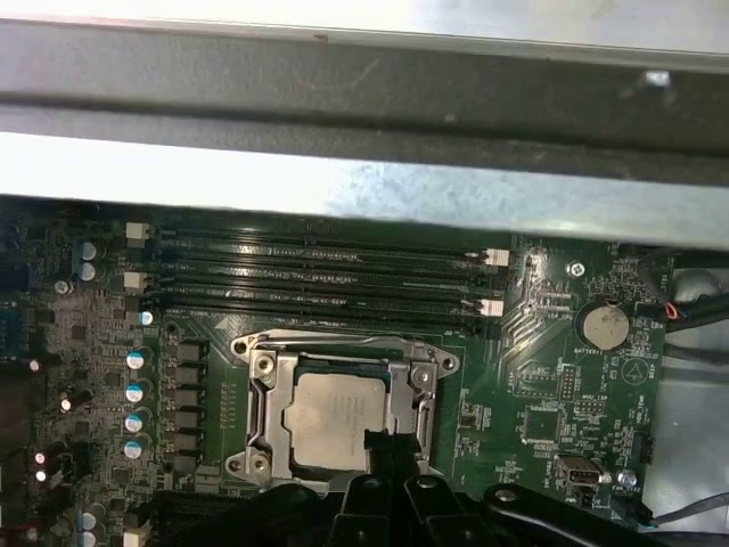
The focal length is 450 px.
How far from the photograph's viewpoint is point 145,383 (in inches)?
8.12

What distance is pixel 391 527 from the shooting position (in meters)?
0.092

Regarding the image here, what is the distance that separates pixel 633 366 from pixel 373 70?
20.9 cm

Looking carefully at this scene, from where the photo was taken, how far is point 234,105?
0.161 feet

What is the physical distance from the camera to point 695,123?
0.049 metres

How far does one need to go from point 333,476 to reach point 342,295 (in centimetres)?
8.3

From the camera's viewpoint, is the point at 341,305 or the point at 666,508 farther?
the point at 666,508

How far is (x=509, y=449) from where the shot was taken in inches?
8.25

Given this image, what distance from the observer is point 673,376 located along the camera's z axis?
0.721 feet

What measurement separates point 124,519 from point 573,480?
198 millimetres

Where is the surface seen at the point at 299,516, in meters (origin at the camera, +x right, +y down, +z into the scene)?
(-0.015, 0.055, 0.103)

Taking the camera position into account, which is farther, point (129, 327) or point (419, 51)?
point (129, 327)

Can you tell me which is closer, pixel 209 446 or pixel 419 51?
pixel 419 51

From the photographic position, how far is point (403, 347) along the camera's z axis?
20.3 centimetres

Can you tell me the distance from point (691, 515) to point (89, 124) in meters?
0.293

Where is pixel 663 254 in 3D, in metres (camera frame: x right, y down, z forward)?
(0.130, -0.011, 0.194)

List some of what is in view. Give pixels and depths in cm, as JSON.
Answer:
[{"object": "cpu", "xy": [333, 413], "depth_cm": 20.1}, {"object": "coin battery", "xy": [601, 324], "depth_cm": 19.7}]

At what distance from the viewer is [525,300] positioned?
0.203 meters
